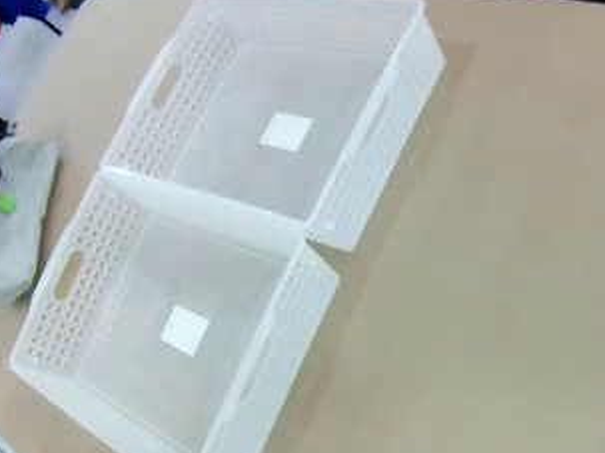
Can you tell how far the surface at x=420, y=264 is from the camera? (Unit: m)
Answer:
0.549
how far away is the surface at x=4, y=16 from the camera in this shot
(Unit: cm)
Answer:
200.2
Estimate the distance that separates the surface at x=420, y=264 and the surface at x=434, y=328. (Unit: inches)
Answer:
2.1
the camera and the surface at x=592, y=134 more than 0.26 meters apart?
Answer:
Yes.
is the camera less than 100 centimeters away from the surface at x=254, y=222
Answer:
Yes.
